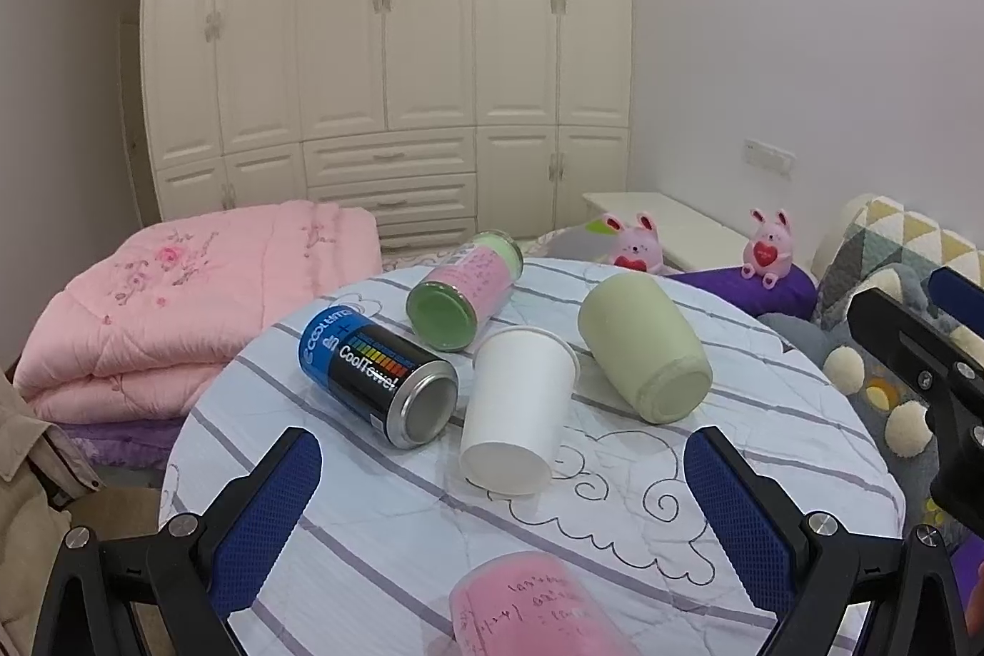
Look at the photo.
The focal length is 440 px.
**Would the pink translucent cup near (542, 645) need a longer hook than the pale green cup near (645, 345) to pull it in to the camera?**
no

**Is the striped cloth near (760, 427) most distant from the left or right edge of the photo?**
left

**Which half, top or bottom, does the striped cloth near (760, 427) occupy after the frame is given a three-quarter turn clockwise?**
top

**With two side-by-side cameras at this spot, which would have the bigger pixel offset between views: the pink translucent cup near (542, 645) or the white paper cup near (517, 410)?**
the pink translucent cup

